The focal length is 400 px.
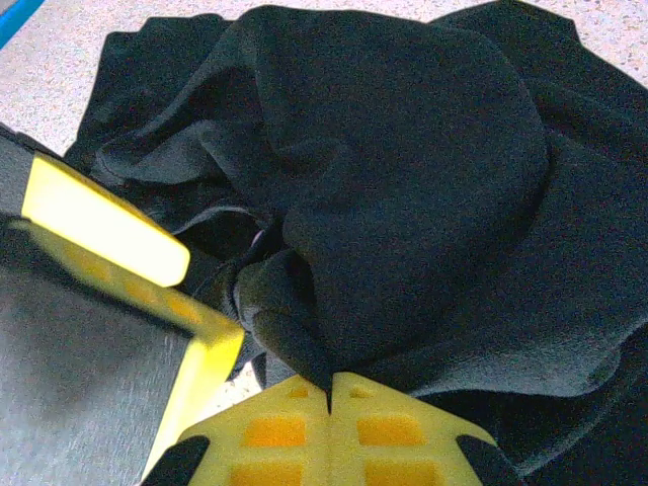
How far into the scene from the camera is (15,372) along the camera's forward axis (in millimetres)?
61

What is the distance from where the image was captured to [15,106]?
0.429 metres

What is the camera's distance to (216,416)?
0.070m

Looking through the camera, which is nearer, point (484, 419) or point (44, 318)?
point (44, 318)

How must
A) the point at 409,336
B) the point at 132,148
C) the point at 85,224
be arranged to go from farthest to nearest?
the point at 132,148 > the point at 85,224 > the point at 409,336

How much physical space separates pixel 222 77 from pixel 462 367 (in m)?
0.218

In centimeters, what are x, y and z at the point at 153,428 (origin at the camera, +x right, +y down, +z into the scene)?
(-3.5, 3.7, 7.9)

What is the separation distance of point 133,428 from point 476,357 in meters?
0.082

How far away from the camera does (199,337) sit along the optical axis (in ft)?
0.259

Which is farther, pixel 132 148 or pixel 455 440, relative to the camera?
pixel 132 148

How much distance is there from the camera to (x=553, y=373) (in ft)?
0.347

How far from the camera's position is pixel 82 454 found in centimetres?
7.3

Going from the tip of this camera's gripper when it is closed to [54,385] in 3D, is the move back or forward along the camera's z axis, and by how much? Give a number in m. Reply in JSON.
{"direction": "back", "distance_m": 0.028}

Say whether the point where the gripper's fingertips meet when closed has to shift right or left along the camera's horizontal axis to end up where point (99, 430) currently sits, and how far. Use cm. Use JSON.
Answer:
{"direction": "left", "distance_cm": 4.3}

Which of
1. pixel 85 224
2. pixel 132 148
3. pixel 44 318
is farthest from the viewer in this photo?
pixel 132 148

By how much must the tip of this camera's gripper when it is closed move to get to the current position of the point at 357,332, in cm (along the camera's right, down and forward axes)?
(0.8, -1.1, 1.8)

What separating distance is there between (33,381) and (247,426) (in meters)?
0.035

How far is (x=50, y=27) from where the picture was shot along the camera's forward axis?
1.551 ft

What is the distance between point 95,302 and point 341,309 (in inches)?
2.59

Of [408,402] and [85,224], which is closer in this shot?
[408,402]

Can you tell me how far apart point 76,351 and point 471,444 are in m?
0.065

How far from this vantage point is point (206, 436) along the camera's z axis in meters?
0.064

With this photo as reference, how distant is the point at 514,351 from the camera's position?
4.12 inches

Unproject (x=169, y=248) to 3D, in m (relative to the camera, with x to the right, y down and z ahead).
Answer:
(-0.061, 0.001, 0.155)

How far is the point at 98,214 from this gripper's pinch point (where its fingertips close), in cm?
10.3

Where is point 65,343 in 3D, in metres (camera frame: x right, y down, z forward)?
(-0.042, 0.016, 0.064)
